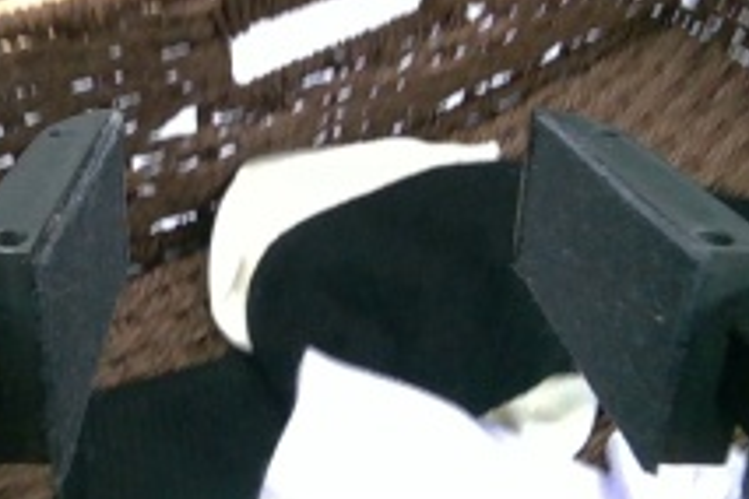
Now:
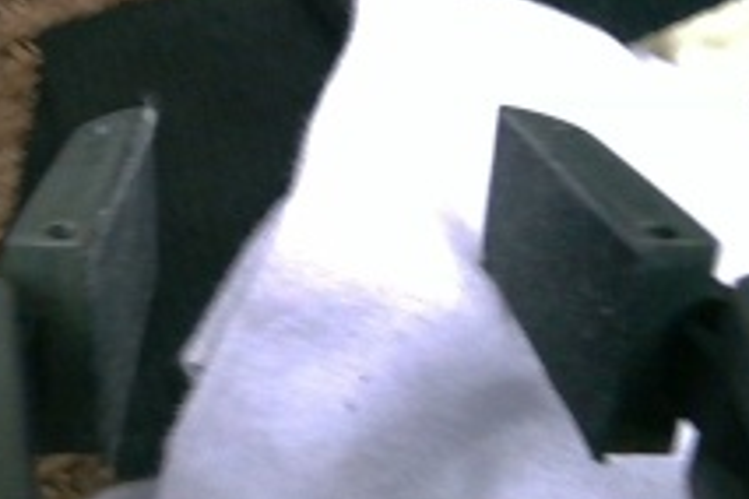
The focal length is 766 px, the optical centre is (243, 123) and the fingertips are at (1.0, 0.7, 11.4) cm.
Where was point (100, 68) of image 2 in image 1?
[118, 427]
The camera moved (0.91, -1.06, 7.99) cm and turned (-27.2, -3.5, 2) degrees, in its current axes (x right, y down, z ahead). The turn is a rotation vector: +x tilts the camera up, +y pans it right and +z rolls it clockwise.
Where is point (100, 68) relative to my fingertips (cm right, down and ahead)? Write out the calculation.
In image 1: (118, 427)
Lens distortion: small
Without the rotation = (118, 427) rotated by (27.2, 3.5, -2) degrees = (177, 51)
Parallax in x = 177 - 100 = 77 px
Pixels from centre = 177 - 243 = -66 px
Depth = (focal length * move right - pixels from centre * move ahead) / parallax = (766 * 0.91 - (-66) * 7.99) / 77 = (697.06 - (-527.34)) / 77 = 1224.4 / 77 = 15.9 cm
Right of the camera = (x - centre x) * depth / focal length = (100 - 243) * 15.9 / 766 = -3.0 cm
Down from the camera = (y - centre y) * depth / focal length = (68 - 123) * 15.9 / 766 = -1.1 cm
From the fingertips = (right, down, depth) - fingertips = (-3.0, -1.1, 15.9) - (1.0, 0.7, 11.4) = (-4.0, -1.8, 4.5) cm
Between the fingers? no
